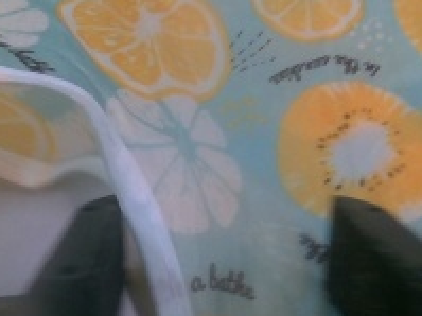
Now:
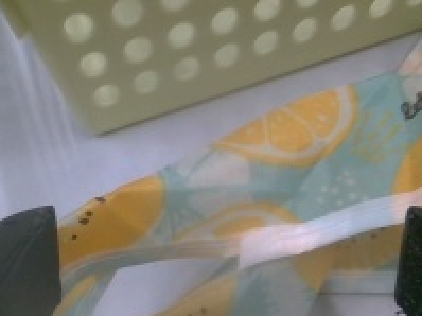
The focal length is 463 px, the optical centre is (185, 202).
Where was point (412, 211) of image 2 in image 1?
on the gripper
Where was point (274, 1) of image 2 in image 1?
out of view
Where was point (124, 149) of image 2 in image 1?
out of view
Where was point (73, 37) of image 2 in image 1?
out of view
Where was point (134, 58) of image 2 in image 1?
out of view
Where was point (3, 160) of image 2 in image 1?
out of view
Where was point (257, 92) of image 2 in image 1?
out of view
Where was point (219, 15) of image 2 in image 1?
out of view
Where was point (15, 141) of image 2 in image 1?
out of view
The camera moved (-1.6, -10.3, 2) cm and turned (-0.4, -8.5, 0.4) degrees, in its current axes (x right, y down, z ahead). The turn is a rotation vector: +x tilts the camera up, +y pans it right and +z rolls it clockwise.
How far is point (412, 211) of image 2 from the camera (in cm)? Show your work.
In image 1: it moves with the camera, so can't triangulate
Depth ≈ 9.0 cm
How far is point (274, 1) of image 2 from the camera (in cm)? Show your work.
In image 1: out of view, so can't triangulate
Depth ≈ 15.0 cm
